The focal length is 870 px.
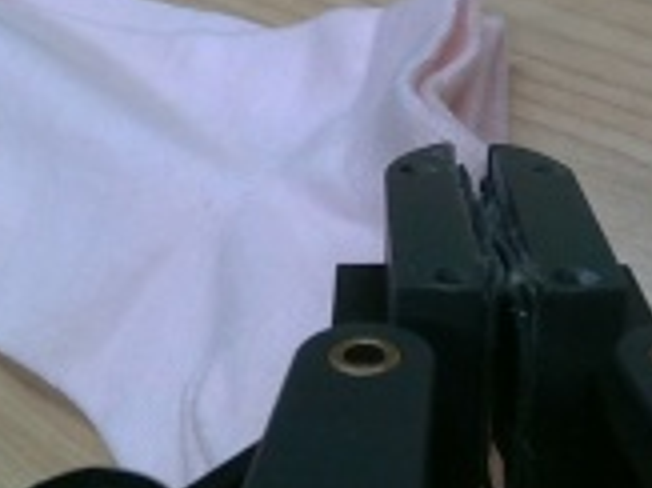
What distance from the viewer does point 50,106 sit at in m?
0.168

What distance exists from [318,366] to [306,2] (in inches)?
4.95

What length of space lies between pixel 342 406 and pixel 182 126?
4.11 inches

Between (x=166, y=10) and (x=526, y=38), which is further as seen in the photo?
(x=166, y=10)

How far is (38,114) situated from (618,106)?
0.350ft

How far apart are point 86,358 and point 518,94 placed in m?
0.084

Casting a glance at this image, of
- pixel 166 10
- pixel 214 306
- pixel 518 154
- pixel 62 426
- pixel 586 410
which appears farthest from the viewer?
pixel 166 10

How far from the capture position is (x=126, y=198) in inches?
5.92

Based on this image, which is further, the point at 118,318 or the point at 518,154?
the point at 118,318

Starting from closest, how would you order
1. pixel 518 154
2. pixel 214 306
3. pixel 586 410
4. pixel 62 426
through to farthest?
pixel 586 410
pixel 518 154
pixel 214 306
pixel 62 426

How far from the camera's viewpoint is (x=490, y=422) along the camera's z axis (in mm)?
79

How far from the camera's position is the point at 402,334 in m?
0.072

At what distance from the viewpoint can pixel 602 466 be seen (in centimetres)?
7.7

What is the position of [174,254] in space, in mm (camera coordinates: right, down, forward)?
(-24, 1, 141)

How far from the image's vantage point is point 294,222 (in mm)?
128

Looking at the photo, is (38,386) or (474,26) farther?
(38,386)

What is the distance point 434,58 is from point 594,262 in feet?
0.183

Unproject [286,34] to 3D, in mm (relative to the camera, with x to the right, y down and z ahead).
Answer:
(-7, -40, 162)

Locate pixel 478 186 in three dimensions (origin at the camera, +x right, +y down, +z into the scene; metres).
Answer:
(0.018, -0.007, 0.104)

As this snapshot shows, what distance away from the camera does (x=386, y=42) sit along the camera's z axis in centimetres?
14.0

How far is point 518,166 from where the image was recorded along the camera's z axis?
9.3 centimetres

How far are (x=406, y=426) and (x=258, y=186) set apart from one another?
80 millimetres

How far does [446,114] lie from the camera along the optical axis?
0.119 metres
